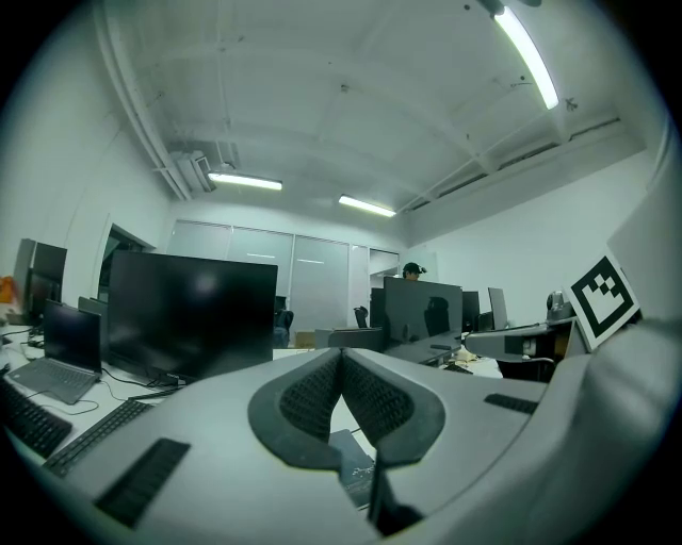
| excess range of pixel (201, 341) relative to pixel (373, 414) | 0.27 m. |
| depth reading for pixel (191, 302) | 0.35 m. |
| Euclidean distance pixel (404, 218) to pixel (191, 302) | 5.29 m. |
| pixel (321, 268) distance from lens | 3.38 m. |
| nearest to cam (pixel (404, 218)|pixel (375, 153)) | Pixel (375, 153). |
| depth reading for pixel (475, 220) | 2.70 m. |
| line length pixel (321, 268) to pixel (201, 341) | 3.05 m. |
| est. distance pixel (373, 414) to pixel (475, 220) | 3.96 m. |
